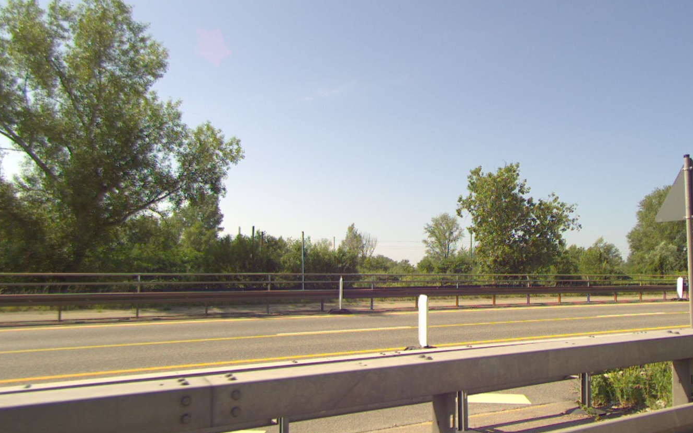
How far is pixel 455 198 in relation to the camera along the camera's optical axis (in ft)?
107

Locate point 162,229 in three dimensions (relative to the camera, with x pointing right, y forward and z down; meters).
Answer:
(-8.71, 25.51, 0.62)

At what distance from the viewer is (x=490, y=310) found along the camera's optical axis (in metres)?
18.6

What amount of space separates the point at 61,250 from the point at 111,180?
3119 millimetres

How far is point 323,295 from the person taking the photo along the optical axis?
18.3 meters

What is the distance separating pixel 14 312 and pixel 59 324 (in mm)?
3447

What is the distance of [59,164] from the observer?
64.5 ft

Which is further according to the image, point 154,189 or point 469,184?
point 469,184

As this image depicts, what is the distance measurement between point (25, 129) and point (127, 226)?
490cm

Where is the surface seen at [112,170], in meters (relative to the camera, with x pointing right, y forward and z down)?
(-9.00, 21.13, -1.66)

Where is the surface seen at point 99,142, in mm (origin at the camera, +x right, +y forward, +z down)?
(-9056, 20227, -2587)

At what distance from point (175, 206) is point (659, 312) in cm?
2166

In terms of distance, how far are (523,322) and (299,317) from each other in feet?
22.7

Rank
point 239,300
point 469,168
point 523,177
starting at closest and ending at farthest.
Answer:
point 239,300
point 523,177
point 469,168

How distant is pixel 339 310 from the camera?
17.9 m

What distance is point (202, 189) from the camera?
23.2m

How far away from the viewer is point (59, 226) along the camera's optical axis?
21.7m

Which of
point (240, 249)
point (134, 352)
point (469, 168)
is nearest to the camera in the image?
point (134, 352)

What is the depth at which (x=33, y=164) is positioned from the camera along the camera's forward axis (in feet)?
69.7

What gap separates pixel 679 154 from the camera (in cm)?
602

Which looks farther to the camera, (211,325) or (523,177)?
(523,177)

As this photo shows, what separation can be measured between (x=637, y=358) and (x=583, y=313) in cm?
1690

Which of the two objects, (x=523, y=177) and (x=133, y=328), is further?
(x=523, y=177)
